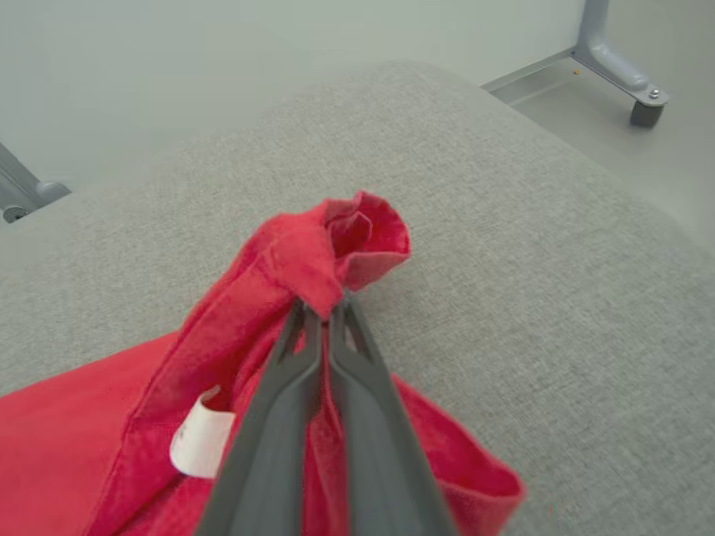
Please report the distance between the lens and point column 78, row 324. Use inches. No need to be exact.
Answer:
8 in
Please give distance of point column 614, row 476 from point column 461, row 251. Use inches. No need to be exact.
Answer:
4 in
I need to know if point column 461, row 251 is closer than 20 in to the camera.
Answer:
yes
Which one's further back, point column 555, row 473 or point column 170, row 252?
Answer:
point column 170, row 252
Estimate depth: point column 523, row 533. Use inches. No need to be exact.
Answer:
6 in
What's the camera's distance to point column 614, row 476 in inches? No need to be exact.
Answer:
6 in
